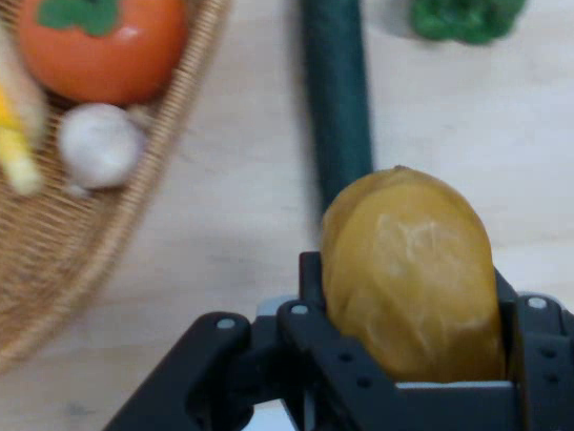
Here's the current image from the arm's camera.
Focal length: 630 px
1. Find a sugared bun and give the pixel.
I don't see a sugared bun.
2. Tell me how far into the scene the spot at pixel 220,418 sits, measured from the camera. In m, please.
0.136 meters
3. At what distance from the camera does the spot at pixel 513,28 appear? In m, please.
0.397 meters
4. Please report the distance between the lens and the garlic. In m, please.
0.334 meters
5. Any persimmon in view? Write 1 for yes and 0 for no.
1
